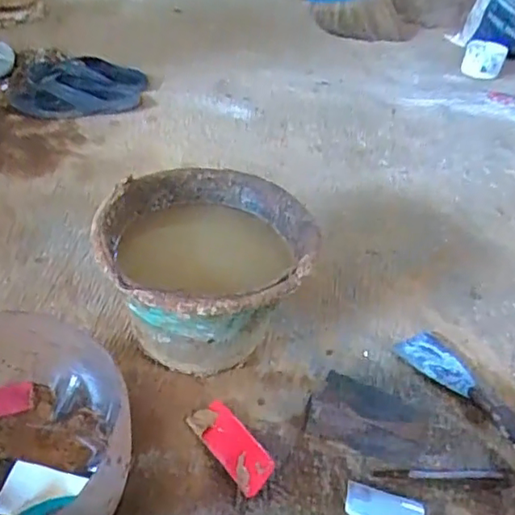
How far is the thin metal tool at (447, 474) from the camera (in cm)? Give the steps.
Opposite edges: (372, 474), (506, 475)
Physical span across the line of sight ≈ 14.3 cm
Span in pixels = √((506 - 372)² + (475 - 474)²) = 134 px
Focal length ≈ 590 px
Distance = focal length × physical span / span in pixels = 590 × 14.3 / 134 = 63.0 cm
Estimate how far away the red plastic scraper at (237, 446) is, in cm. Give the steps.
Opposite edges: (208, 407), (267, 481)
Physical span across the line of sight ≈ 10.3 cm
Span in pixels = √((267 - 208)² + (481 - 407)²) = 95 px
Distance = focal length × physical span / span in pixels = 590 × 10.3 / 95 = 64.0 cm
